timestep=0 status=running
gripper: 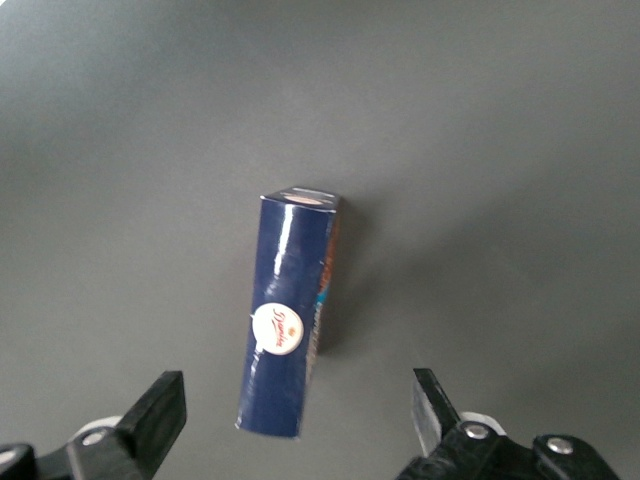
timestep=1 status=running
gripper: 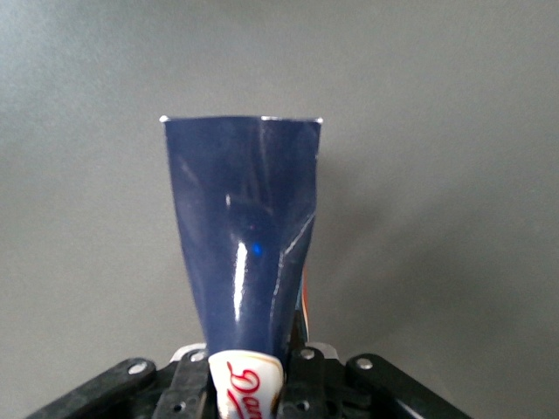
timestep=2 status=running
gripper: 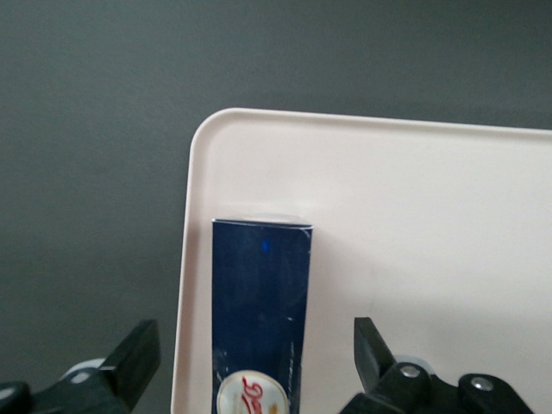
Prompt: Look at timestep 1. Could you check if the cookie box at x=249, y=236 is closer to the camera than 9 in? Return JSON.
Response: {"result": true}

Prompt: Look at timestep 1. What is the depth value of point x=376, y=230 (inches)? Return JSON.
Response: {"result_in": 9.3}

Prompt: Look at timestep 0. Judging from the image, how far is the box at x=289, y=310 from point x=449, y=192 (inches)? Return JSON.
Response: {"result_in": 7.1}

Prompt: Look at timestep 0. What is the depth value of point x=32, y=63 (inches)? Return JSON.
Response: {"result_in": 13.1}

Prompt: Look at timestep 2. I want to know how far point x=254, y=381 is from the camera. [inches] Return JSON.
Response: {"result_in": 8.1}

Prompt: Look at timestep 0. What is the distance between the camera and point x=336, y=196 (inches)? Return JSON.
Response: {"result_in": 12.3}

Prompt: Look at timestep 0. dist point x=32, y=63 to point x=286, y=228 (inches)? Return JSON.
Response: {"result_in": 11.7}

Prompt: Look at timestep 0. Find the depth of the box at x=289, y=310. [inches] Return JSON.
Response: {"result_in": 8.8}

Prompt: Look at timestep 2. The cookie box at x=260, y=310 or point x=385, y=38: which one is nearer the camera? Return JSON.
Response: {"result": "cookie box at x=260, y=310"}

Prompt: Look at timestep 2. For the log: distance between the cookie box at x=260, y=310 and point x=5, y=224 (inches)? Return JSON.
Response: {"result_in": 8.8}

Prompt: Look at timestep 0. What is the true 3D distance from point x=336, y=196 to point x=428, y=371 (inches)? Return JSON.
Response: {"result_in": 7.6}

